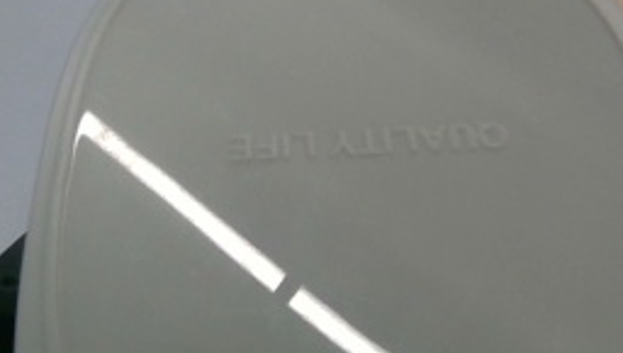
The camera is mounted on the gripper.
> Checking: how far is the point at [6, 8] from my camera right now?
Looking through the camera, the point at [6, 8] is about 233 mm away.
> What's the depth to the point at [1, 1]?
From the lens, the point at [1, 1] is about 235 mm away.
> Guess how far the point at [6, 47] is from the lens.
The camera depth at the point at [6, 47] is 221 mm.
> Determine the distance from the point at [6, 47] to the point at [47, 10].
The 3D distance between the point at [6, 47] and the point at [47, 10] comes to 25 mm.
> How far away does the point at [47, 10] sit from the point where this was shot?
The camera sees the point at [47, 10] at a depth of 231 mm.
